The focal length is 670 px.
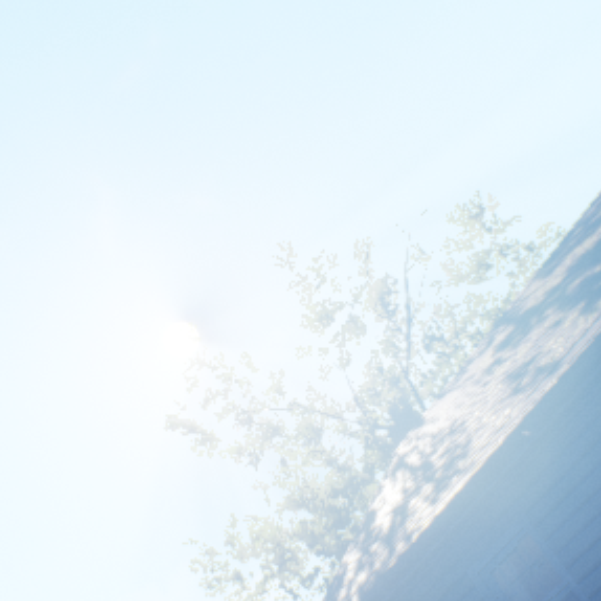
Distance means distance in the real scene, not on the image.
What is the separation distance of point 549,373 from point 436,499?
7.04 feet

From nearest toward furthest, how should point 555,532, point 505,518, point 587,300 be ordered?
point 555,532 < point 505,518 < point 587,300

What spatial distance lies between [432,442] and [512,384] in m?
3.16

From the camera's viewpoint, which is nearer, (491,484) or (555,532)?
(555,532)

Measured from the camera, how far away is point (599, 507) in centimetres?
617

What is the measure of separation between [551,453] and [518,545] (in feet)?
4.35

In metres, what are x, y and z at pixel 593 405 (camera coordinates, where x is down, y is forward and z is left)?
(1.06, 6.40, -2.89)

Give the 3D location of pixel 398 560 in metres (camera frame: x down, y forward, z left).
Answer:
(3.04, 7.48, -1.16)

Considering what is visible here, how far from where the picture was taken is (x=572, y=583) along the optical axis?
20.5 ft

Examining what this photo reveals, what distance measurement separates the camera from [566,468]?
6512 millimetres

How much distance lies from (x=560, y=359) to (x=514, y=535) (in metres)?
1.93

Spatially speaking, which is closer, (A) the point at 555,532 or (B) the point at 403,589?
(A) the point at 555,532

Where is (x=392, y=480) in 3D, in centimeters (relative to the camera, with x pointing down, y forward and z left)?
(353, 1258, -181)

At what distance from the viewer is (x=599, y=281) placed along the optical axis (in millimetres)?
7589

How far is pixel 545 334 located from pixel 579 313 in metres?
0.99

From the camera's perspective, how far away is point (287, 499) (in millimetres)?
22818

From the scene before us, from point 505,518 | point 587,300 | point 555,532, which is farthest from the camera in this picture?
point 587,300

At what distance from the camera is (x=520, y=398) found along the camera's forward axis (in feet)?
24.1

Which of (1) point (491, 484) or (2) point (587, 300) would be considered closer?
(1) point (491, 484)

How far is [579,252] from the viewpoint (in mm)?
10216

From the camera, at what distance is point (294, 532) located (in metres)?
23.0

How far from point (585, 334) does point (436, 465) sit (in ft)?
11.5

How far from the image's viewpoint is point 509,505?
6947 millimetres
